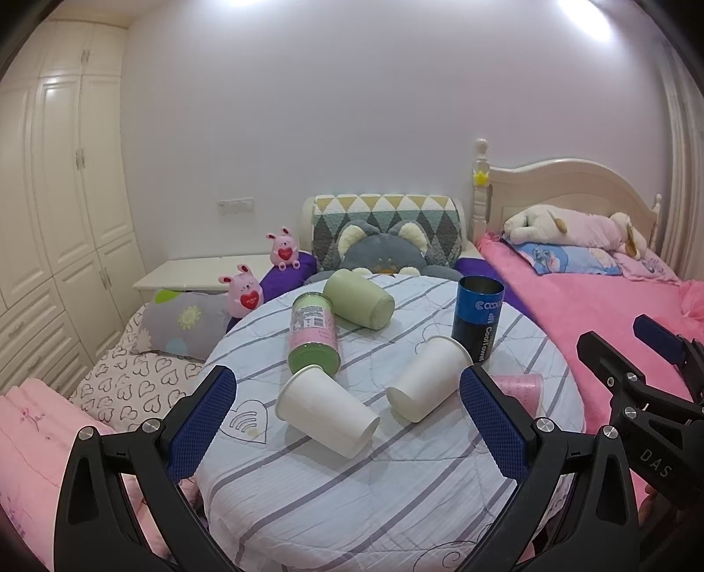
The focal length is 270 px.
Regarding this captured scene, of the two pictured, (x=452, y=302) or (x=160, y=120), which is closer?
(x=452, y=302)

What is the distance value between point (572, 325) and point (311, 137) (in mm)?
1350

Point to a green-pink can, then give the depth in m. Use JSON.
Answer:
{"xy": [313, 334], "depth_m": 0.329}

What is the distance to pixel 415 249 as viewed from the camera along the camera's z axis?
105.7 centimetres

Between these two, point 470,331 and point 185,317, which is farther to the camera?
point 185,317

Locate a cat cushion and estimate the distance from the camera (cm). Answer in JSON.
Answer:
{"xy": [383, 253], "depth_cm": 104.5}

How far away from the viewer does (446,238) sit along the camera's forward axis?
112.4 centimetres

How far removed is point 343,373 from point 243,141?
4.497ft

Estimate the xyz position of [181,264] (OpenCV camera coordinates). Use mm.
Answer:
(-1071, -165, 1545)

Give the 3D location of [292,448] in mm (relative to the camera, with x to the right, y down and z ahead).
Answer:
(-55, 167, 247)

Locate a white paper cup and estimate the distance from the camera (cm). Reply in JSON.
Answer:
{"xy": [326, 414], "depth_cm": 23.1}

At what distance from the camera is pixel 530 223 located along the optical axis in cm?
106.3

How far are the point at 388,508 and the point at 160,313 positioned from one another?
1.267 metres

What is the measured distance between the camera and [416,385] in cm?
26.2

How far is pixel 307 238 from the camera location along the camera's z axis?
122.2 centimetres

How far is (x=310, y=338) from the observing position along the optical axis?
1.060 feet

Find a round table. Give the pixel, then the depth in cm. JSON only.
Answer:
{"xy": [396, 497], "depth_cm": 19.0}

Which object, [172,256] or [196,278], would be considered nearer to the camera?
[196,278]

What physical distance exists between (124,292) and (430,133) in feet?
7.144

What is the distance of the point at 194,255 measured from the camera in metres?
1.593

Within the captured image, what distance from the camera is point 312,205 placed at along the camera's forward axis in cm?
123.2

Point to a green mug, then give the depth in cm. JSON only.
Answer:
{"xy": [359, 298], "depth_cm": 42.5}
